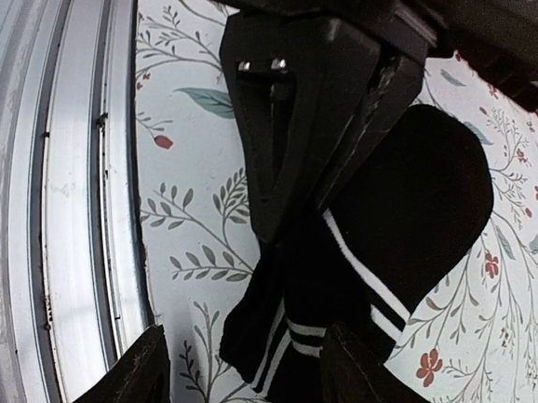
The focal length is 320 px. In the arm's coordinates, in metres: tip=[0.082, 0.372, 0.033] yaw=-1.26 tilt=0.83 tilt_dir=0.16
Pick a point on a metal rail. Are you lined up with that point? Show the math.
Metal rail: pixel (63, 189)
Where the gripper would land if lowered straight down: (242, 337)
Gap right in the image ≈ -0.075 m
Gap up in the image ≈ 0.057 m
Image right, in the arm's axes = (cos(yaw), sin(yaw)) = (cos(-1.26), sin(-1.26)) = (0.306, -0.952)
Image up, in the arm's axes = (-sin(yaw), cos(yaw)) = (0.952, 0.306)
Move = gap right × image right + gap up × image up = -0.075 × (0.306, -0.952) + 0.057 × (0.952, 0.306) = (0.031, 0.089) m
Goal = tip + move = (0.082, 0.372) + (0.031, 0.089) = (0.113, 0.461) m
Distance to move = √(0.031² + 0.089²) = 0.094 m
Lined up (within 0.02 m)? 0.094 ≥ 0.02, so no
